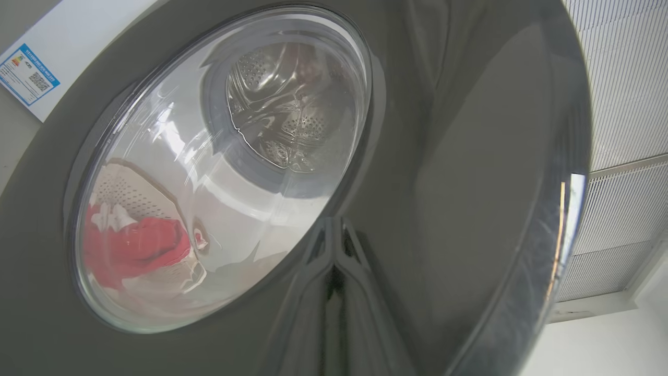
How far off is point (62, 57) from point (68, 64)? I need it in cm. Round it. Answer in JSON. -> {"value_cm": 1}
Please tell me the depth of point (62, 57) as seen from the camera. I need it in cm. Round it. Answer in JSON. -> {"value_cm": 35}
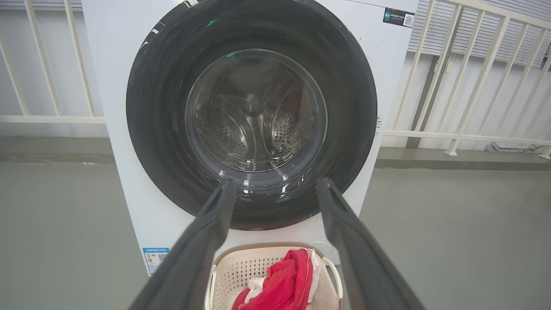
How far off is point (44, 98) from point (230, 271)? I need it in cm. Round it. Answer in JSON. -> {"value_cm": 145}
Please tell me the depth of point (230, 271) as seen from the camera. I need it in cm. Round it. Answer in JSON. -> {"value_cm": 56}
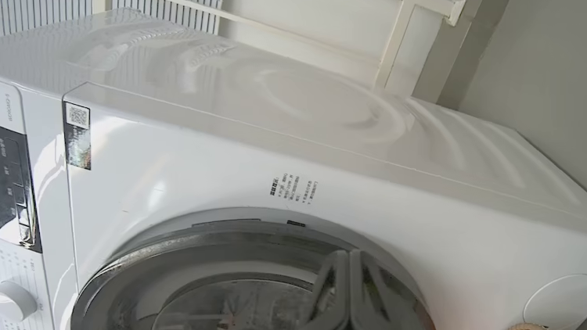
How far off is point (398, 142) from point (23, 159)? I need it in cm. Round it. Answer in JSON. -> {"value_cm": 44}
Please tell me the depth of point (282, 43) as seen from the camera. I need it in cm. Round it. Answer in JSON. -> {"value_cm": 138}
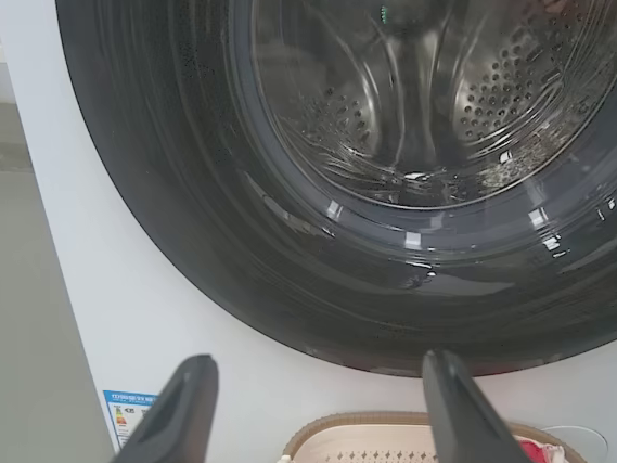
How far off is point (12, 427) from point (416, 189)? I need it in cm. Round it. Answer in JSON. -> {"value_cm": 53}
Please tell me the depth of point (416, 189) as seen from the camera. I need it in cm. Round it. Answer in JSON. -> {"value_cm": 44}
